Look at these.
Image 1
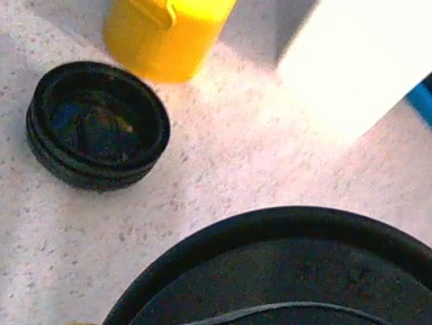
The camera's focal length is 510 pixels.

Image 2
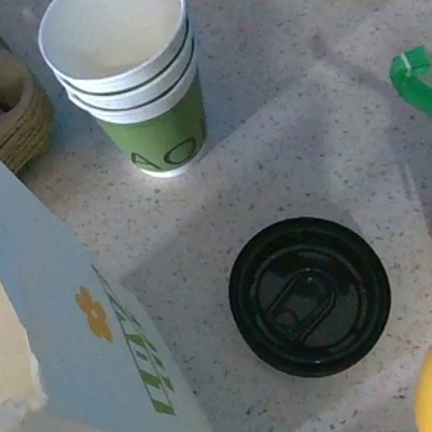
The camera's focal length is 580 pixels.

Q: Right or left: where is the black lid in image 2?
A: Right
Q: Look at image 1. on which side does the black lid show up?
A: Left
